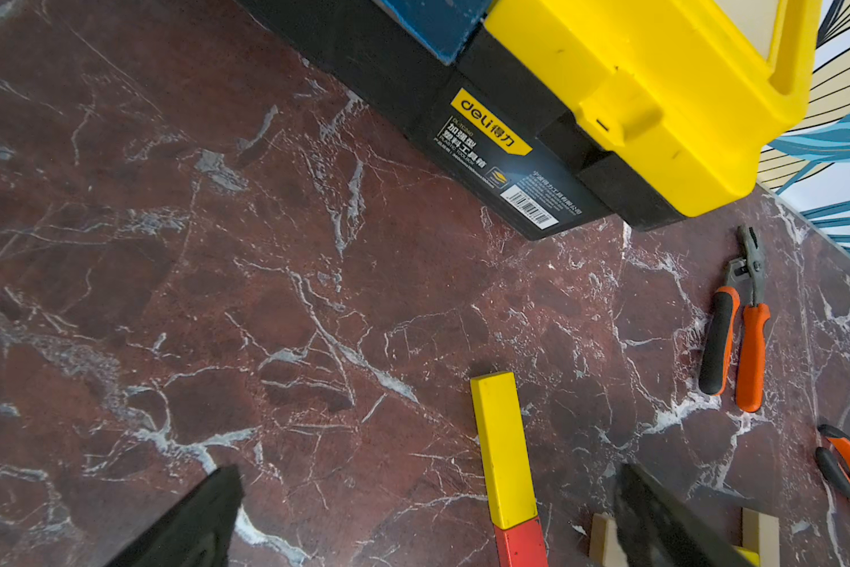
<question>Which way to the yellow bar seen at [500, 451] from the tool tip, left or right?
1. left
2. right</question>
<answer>2</answer>
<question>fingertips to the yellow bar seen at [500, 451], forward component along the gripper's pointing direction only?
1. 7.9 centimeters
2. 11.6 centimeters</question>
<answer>2</answer>
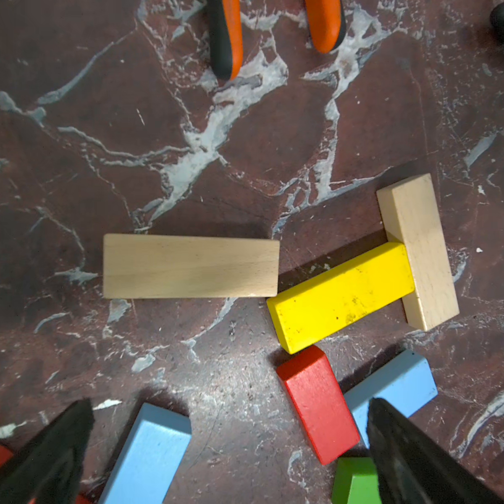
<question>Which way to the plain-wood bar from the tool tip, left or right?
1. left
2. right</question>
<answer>1</answer>
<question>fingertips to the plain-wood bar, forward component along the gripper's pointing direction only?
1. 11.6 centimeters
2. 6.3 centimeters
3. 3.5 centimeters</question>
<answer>2</answer>
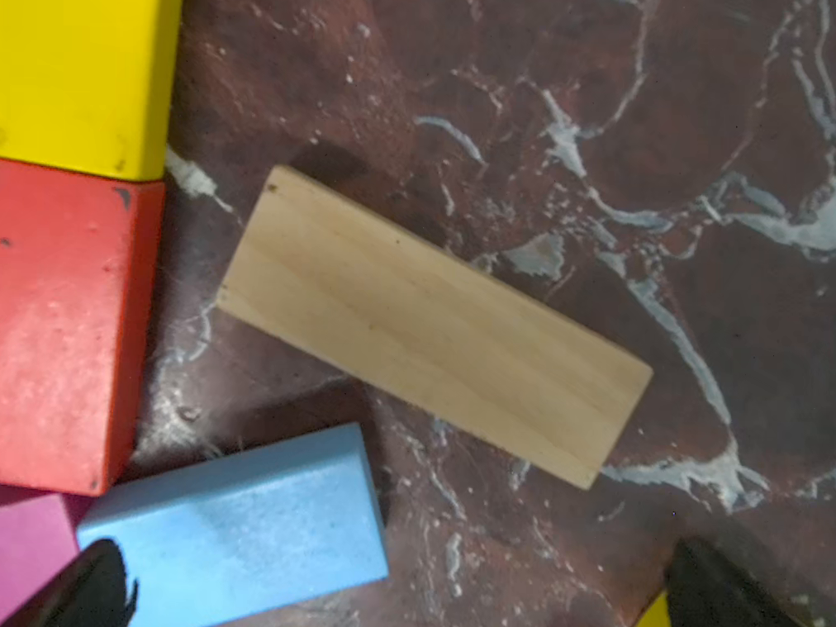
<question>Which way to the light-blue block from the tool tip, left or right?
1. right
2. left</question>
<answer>2</answer>
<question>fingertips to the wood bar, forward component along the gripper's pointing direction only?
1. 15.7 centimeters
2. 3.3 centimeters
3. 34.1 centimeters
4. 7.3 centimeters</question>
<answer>2</answer>
